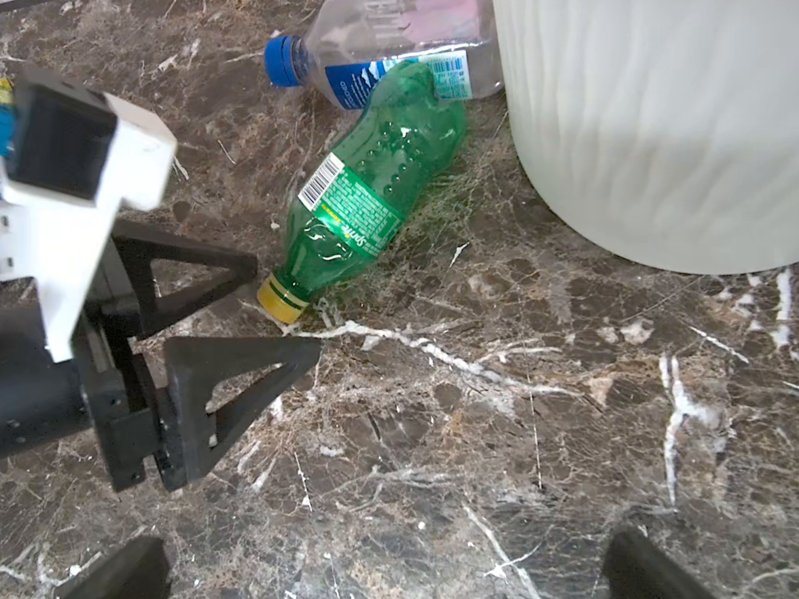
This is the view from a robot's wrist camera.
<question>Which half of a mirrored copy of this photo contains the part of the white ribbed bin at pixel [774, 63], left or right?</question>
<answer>left</answer>
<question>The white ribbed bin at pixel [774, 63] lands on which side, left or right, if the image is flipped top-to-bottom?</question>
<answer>right</answer>
